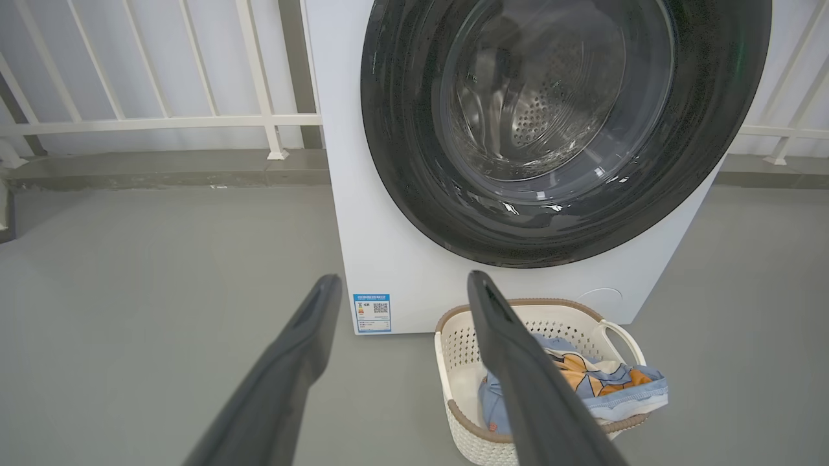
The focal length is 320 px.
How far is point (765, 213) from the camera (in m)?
1.113
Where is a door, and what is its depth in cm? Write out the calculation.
Position in the image: (401, 162)
Opposite edges: (366, 134), (736, 134)
Apparent size = 736 − 366 = 370 px
Real size ≈ 47.1 cm
Distance from the camera = focal length × real size ÷ apparent size = 320 × 47.1 ÷ 370 = 40.7 cm
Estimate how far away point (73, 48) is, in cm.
102.4
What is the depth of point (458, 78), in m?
0.411
